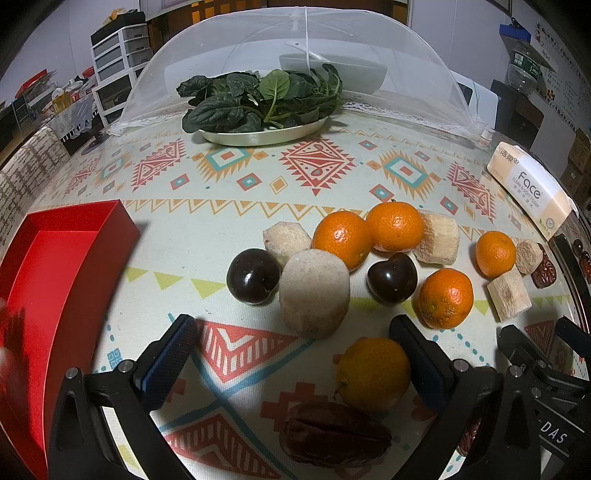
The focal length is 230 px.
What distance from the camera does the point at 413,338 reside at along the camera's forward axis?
0.083 m

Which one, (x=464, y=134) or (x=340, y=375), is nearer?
(x=340, y=375)

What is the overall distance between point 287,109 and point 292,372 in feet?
0.785

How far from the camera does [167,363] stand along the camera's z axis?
0.243 ft

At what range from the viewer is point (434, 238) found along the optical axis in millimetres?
114

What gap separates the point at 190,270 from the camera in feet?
0.440

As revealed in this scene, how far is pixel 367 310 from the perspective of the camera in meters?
0.119

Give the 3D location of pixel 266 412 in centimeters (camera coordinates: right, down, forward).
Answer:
(-1.3, 7.8, 8.7)

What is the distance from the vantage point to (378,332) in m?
0.111

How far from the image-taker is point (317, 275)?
9.6 cm

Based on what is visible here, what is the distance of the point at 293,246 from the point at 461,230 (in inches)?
5.90

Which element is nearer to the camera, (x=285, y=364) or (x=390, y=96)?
(x=285, y=364)

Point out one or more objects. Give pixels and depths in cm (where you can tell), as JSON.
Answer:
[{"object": "smaller pale chunk", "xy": [286, 240], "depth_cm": 12.4}, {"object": "yellow-orange citrus fruit", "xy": [373, 375], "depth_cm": 7.4}, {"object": "dark glossy plum", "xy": [253, 275], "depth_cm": 10.8}, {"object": "dark brown wrinkled date", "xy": [334, 434], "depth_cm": 6.5}, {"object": "white mesh food cover", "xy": [307, 48]}, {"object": "patterned tablecloth", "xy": [236, 185], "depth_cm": 18.4}]

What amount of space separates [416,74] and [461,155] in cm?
15.5

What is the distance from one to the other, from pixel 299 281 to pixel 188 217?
0.114 meters

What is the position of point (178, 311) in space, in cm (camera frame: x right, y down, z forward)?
(-6.8, 3.6, 11.8)

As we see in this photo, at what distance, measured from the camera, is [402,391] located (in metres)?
0.071
